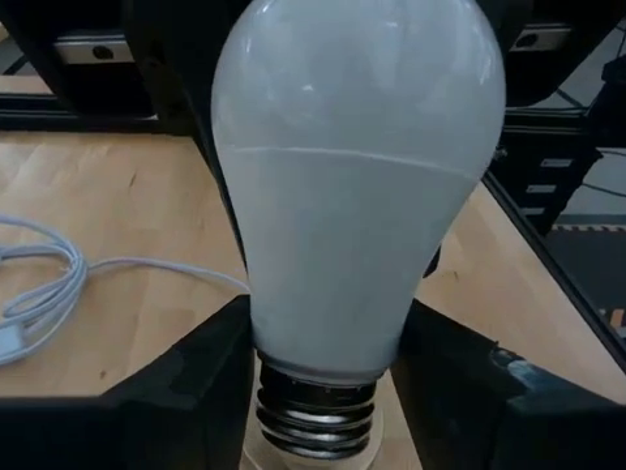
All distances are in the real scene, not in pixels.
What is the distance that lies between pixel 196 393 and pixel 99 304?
31.2 cm

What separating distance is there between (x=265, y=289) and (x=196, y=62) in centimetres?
6.8

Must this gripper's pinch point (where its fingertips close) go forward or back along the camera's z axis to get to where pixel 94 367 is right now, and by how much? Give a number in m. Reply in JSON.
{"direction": "forward", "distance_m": 0.176}

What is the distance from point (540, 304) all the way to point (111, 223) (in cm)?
40.6

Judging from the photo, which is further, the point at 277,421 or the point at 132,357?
the point at 132,357

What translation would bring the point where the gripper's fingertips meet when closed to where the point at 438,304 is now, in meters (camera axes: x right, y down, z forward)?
(0.107, 0.040, 0.264)

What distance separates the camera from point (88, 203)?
0.419 meters

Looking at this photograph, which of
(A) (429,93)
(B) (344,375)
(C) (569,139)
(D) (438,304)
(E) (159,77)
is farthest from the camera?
(C) (569,139)

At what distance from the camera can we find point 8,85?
22.97 inches

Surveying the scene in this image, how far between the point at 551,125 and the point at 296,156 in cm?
67.5

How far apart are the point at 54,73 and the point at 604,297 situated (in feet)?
5.848

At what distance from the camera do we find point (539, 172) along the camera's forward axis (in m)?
0.645

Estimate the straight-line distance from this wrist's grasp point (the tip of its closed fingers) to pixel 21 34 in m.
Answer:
0.117

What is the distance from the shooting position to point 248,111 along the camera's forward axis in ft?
0.232

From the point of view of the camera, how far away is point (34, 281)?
33.6cm

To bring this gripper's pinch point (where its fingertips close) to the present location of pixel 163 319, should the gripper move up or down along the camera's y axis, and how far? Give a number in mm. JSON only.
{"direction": "down", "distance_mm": 46}

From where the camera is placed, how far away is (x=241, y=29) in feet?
0.238

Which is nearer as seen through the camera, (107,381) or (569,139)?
(107,381)

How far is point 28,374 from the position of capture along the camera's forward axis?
0.275 meters

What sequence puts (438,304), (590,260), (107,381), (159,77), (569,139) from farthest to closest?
(590,260) → (569,139) → (438,304) → (107,381) → (159,77)

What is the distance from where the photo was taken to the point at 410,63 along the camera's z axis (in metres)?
0.066

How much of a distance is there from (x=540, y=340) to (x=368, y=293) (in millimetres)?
336

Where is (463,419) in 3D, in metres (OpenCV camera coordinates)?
(0.024, 0.030, 0.069)

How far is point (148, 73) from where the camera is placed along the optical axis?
12.5cm

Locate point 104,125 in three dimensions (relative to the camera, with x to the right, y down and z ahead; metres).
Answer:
(-0.268, -0.140, 0.523)

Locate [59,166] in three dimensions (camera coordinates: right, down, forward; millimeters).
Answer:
(-291, -79, 461)
